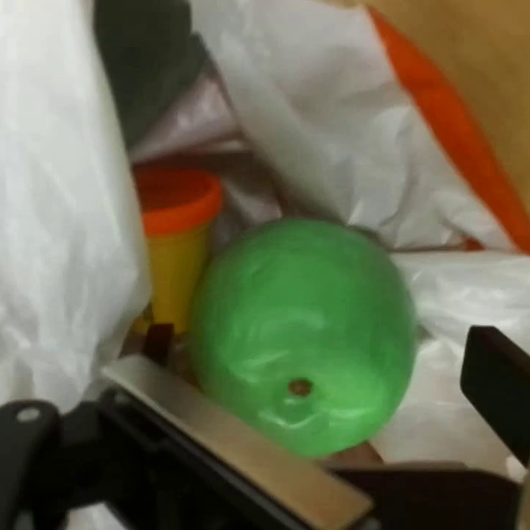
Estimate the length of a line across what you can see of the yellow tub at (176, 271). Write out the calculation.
True span: about 5.2 cm
Edge pixels: (177, 168), (191, 304)
Apparent span = sqrt((191 - 177)^2 + (304 - 168)^2) = 137 px
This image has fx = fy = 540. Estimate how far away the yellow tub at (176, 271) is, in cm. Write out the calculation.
Depth = focal length * true span / apparent span = 540 * 5.2 / 137 = 20.5 cm
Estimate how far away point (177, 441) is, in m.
0.092
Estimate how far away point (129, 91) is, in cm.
16.7
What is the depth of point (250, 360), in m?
0.175
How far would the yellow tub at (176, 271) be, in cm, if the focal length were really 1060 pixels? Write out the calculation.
Depth = focal length * true span / apparent span = 1060 * 5.2 / 137 = 40.2 cm
